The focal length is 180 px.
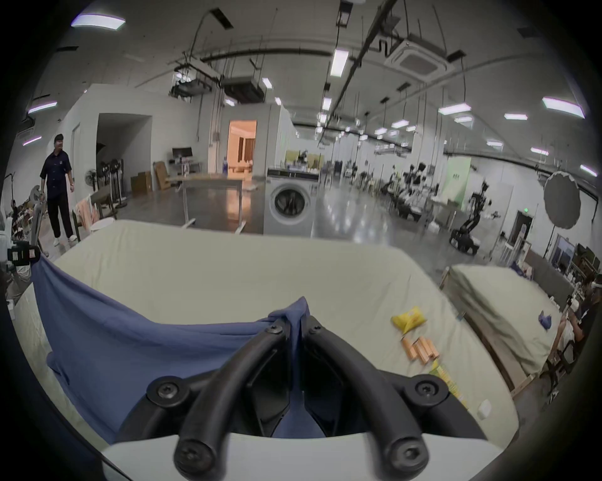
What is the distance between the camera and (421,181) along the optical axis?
3.735 meters

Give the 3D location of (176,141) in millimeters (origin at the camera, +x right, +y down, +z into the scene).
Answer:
(-4230, -3398, 4453)

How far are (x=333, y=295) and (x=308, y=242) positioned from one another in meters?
0.383

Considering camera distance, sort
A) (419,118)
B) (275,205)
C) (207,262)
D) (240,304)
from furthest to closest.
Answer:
(419,118) → (275,205) → (207,262) → (240,304)

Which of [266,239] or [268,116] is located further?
[268,116]

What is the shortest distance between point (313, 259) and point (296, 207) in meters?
1.447

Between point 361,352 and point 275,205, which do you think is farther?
point 275,205

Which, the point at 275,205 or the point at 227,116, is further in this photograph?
the point at 227,116

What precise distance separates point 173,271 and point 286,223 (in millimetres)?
1623

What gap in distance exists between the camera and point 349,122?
6766mm

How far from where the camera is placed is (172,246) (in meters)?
0.692

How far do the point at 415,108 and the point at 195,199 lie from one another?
854.5 centimetres

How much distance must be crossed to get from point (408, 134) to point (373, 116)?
1.789 metres

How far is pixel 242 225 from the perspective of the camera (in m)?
2.252

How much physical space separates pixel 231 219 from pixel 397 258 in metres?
2.435

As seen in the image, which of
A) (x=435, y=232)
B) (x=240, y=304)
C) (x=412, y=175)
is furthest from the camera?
(x=412, y=175)

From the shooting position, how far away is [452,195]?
143.76 inches

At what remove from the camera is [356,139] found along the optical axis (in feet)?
22.306

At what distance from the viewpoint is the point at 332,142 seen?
22.674 feet

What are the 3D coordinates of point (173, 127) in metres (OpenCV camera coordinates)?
(-4.217, -3.739, 4.090)

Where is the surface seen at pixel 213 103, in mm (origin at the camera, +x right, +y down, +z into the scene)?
(-3176, -4971, 4630)

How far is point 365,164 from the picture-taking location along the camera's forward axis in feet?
23.140

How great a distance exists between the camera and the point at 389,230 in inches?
125.29
